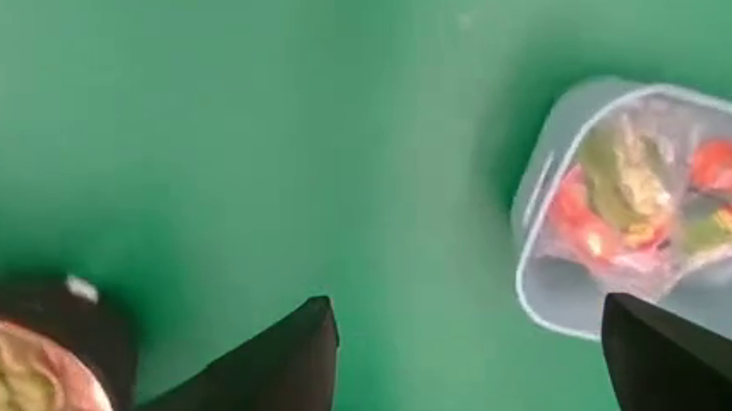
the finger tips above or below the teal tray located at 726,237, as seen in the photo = Below.
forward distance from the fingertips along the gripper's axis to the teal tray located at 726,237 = 136 millimeters.
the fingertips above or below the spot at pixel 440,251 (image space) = Below.
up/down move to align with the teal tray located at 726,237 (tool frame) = Down: 31 millimeters.
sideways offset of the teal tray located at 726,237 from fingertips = Right: 128 millimeters.
